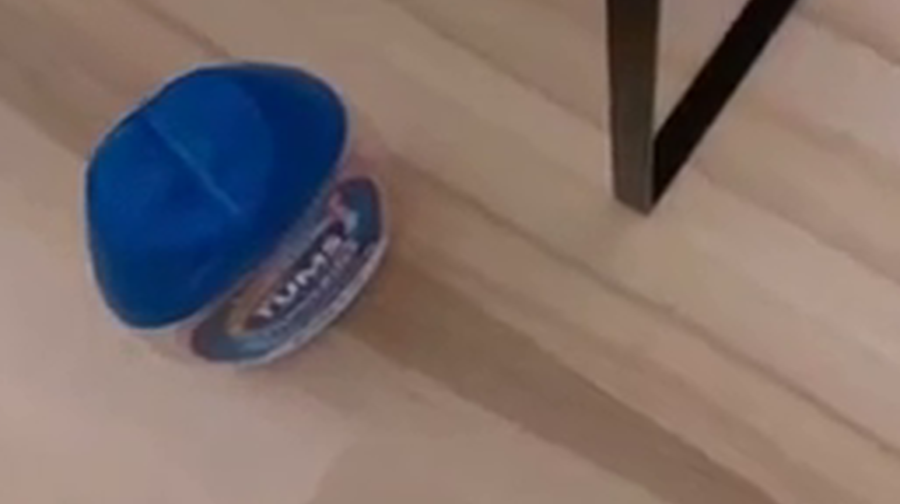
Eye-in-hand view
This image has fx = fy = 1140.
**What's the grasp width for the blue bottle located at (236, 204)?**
2.6 inches

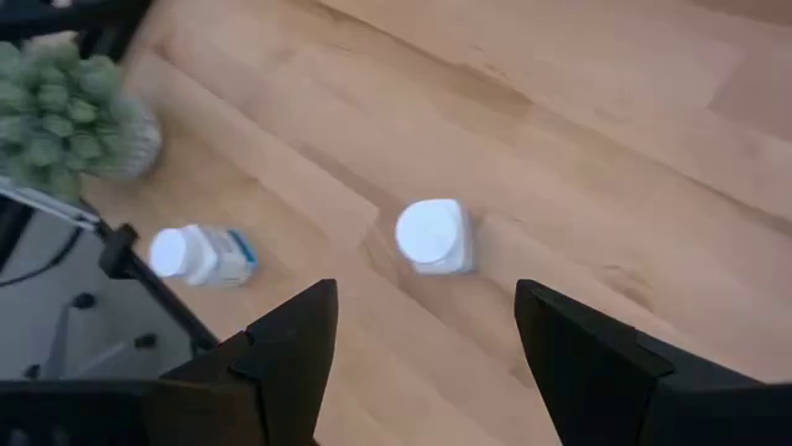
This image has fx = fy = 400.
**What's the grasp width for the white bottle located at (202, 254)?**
2.0 inches

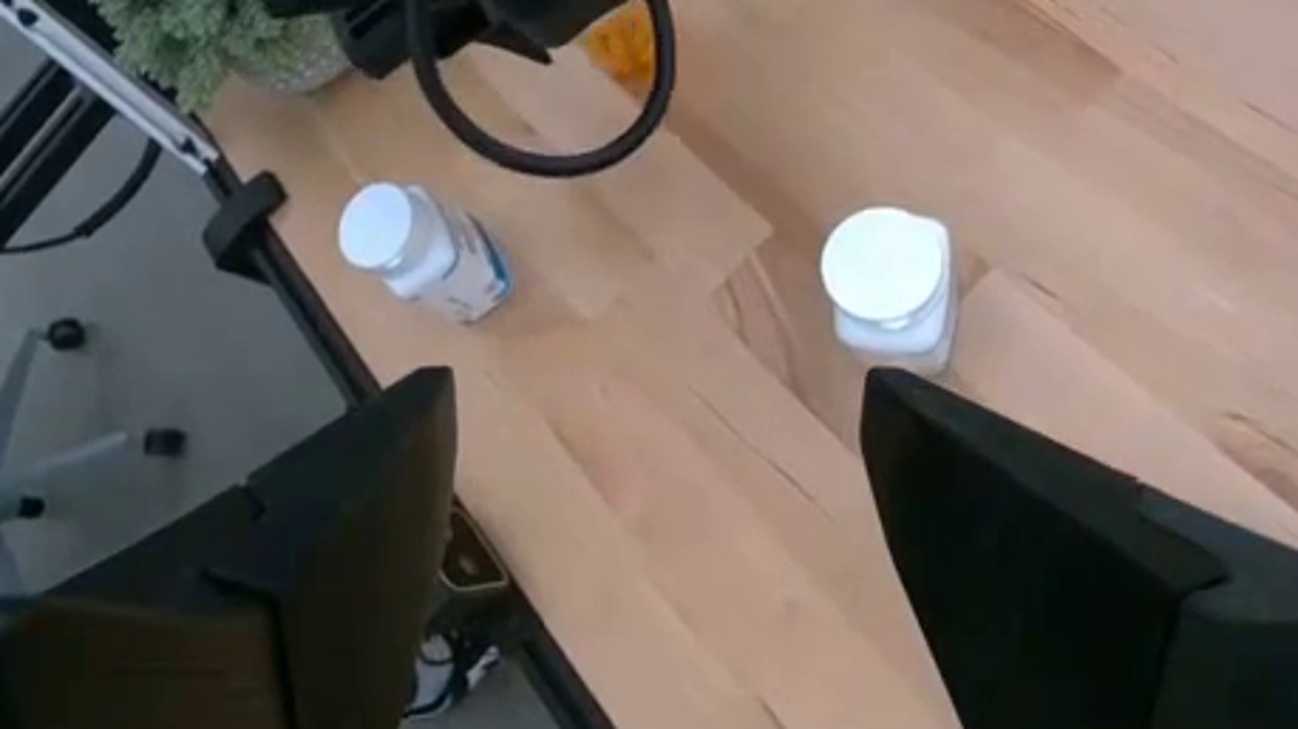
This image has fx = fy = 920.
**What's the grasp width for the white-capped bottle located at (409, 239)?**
1.8 inches

